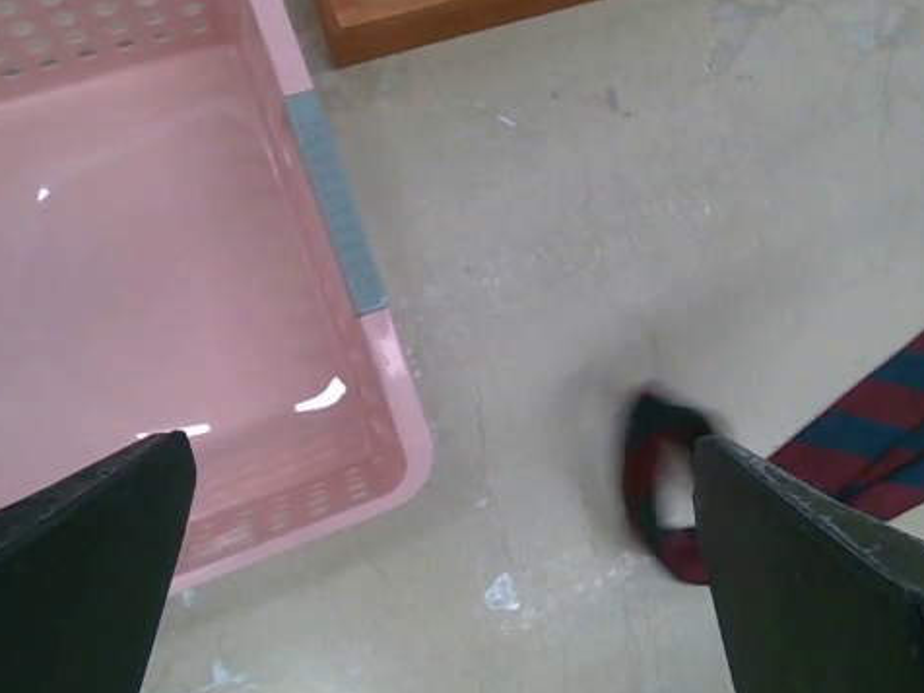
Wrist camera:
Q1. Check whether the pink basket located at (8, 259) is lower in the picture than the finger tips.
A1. No.

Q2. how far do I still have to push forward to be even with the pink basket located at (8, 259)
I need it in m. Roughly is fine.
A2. The pink basket: 0.16 m.

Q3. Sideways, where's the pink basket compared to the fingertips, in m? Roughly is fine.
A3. 0.19 m left or so.

